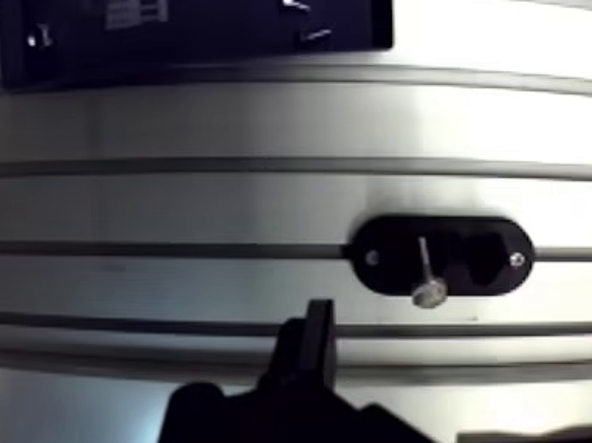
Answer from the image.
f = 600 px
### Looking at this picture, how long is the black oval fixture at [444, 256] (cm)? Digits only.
10.6

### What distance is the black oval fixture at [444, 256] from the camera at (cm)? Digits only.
32.2

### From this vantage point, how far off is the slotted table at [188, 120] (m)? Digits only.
0.308

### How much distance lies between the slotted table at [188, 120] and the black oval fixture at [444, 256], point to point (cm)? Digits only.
15.8

